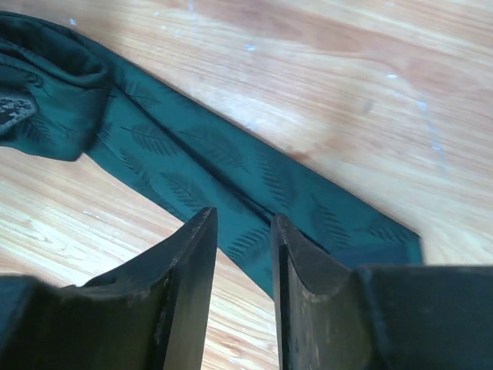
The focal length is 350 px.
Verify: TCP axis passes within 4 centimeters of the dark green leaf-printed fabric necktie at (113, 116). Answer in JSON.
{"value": false}

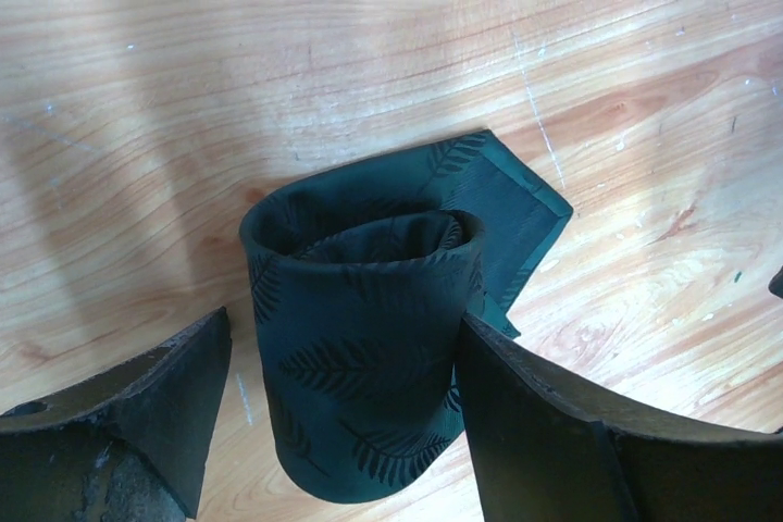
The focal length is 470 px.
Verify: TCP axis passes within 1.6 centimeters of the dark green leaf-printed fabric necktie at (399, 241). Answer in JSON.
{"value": false}

